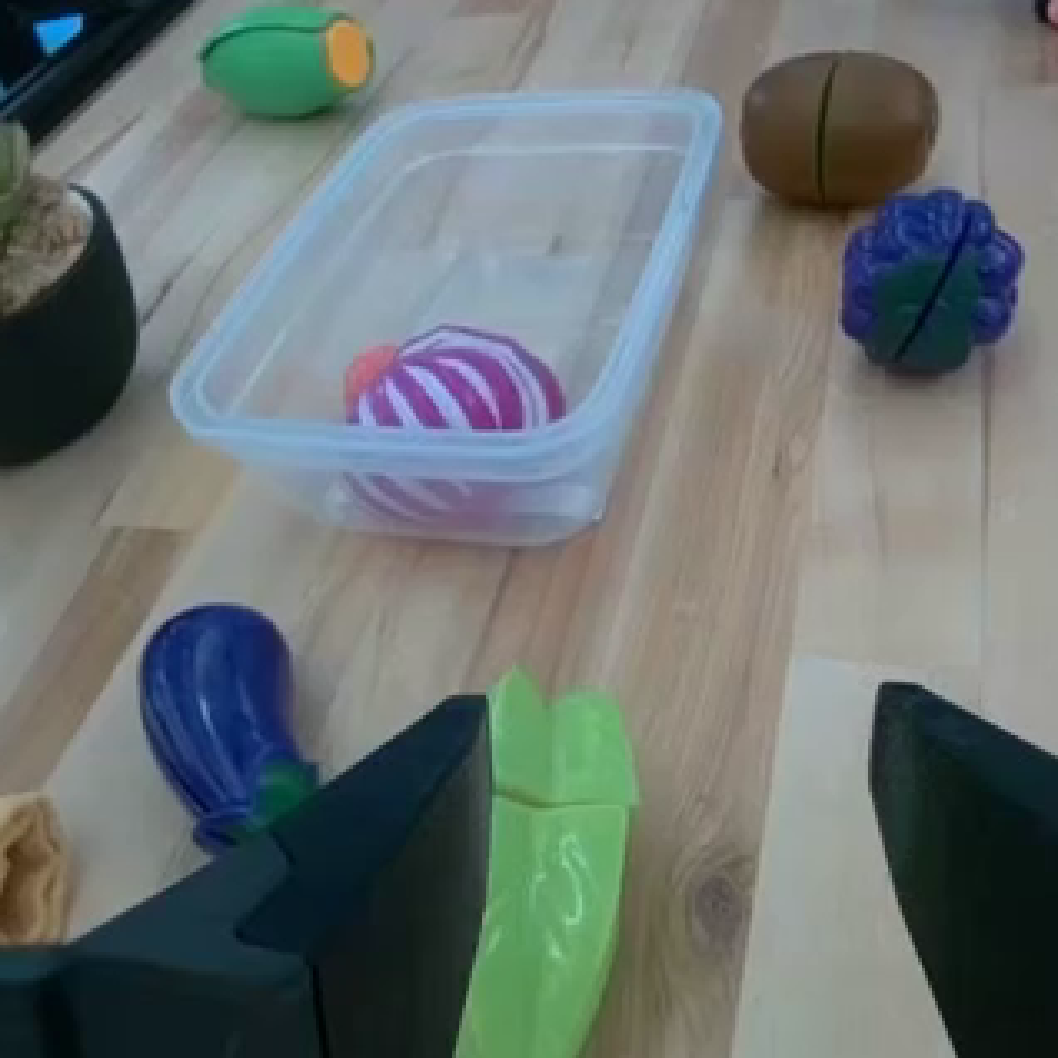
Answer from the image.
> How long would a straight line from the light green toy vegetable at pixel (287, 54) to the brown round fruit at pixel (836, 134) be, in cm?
About 26.3 centimetres
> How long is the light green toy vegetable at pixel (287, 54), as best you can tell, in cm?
About 8.1 centimetres
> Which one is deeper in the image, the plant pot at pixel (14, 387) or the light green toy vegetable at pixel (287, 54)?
The light green toy vegetable
